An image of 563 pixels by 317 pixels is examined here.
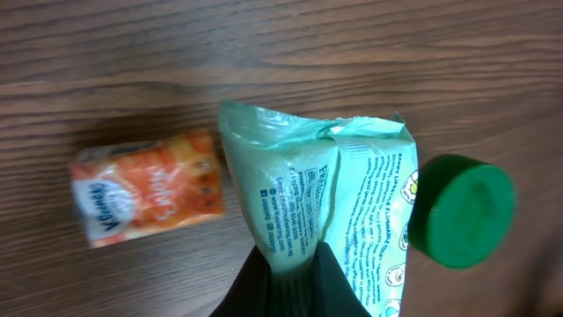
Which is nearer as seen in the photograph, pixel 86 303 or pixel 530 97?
pixel 86 303

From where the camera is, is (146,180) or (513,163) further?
(513,163)

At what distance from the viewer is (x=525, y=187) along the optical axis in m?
0.304

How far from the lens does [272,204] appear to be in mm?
70

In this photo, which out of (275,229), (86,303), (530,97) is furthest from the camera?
(530,97)

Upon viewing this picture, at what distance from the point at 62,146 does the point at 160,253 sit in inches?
3.55

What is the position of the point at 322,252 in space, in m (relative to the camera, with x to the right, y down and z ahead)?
(0.011, 0.027, 0.082)

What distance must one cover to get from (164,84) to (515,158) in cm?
33.2

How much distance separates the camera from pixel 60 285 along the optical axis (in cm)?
18.1

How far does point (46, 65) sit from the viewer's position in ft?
0.500

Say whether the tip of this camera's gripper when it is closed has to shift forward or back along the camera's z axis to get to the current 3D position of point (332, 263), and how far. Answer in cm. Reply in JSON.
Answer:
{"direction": "back", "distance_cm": 2.0}

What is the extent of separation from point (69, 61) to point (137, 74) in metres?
0.034

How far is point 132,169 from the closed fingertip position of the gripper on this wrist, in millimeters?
98

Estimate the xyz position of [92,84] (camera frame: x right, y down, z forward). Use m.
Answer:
(-0.108, -0.042, 0.161)

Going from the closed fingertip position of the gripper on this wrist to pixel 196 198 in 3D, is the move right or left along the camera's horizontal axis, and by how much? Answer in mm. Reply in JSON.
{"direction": "left", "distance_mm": 48}

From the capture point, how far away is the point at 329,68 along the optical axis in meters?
0.203

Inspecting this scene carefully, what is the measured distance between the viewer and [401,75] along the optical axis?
8.77 inches

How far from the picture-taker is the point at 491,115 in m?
0.263

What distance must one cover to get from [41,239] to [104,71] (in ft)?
0.354

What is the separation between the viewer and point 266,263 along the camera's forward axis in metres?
0.078

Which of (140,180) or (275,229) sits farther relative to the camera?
(140,180)

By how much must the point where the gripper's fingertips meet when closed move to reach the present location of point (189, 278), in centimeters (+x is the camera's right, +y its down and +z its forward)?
(-6.7, 5.3, 11.2)

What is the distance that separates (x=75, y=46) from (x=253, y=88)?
0.102m

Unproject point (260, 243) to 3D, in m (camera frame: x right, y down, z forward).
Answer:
(-0.005, 0.021, 0.071)

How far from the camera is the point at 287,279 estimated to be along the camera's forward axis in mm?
72

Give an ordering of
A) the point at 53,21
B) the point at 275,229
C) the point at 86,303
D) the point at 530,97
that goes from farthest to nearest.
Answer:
the point at 530,97
the point at 86,303
the point at 53,21
the point at 275,229

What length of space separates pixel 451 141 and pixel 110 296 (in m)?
0.297
